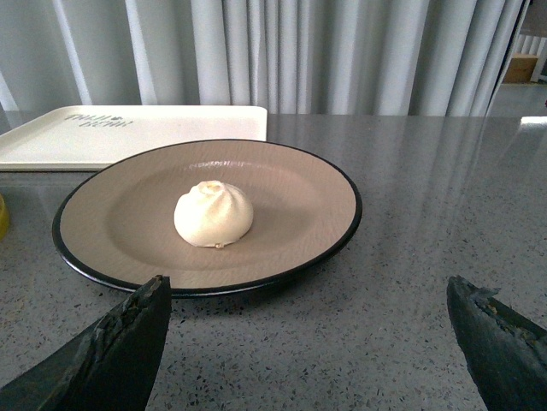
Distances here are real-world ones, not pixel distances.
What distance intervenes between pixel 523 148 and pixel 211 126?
48.7 cm

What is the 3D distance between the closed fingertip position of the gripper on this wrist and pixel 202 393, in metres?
0.11

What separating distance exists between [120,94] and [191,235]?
0.56 m

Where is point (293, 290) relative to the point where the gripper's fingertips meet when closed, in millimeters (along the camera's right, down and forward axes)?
(6, 35, 141)

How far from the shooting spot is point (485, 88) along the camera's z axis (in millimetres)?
620

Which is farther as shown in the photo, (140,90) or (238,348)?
(140,90)

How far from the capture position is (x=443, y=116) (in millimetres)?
659

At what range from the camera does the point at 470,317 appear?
0.09 meters

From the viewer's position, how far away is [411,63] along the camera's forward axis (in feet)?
2.00

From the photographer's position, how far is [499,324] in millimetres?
78

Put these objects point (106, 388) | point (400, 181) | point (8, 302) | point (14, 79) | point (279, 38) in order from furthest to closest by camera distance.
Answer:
point (14, 79), point (279, 38), point (400, 181), point (8, 302), point (106, 388)

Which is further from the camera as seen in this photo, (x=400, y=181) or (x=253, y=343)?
(x=400, y=181)

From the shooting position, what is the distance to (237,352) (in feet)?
0.65

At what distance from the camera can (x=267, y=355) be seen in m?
0.20

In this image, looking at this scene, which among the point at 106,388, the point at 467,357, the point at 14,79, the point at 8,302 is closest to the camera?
the point at 106,388

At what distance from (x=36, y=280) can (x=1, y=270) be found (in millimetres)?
36

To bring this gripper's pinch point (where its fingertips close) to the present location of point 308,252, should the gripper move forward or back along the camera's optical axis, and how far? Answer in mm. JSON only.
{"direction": "forward", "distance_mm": 110}

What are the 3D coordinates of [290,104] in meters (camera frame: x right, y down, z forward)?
(0.031, -0.199, 0.647)

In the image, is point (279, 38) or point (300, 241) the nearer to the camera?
point (300, 241)

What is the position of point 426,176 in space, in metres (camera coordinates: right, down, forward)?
(0.187, -0.040, 0.414)

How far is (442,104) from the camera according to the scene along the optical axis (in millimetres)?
646

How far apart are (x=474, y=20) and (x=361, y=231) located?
0.50m

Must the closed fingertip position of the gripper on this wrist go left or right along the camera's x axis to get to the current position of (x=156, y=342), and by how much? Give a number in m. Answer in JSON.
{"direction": "left", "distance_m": 0.039}

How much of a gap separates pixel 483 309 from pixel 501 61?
0.68 meters

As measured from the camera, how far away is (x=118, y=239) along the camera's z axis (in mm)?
246

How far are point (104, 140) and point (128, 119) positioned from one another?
0.11 metres

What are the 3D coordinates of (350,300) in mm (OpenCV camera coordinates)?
(53, 63, 233)
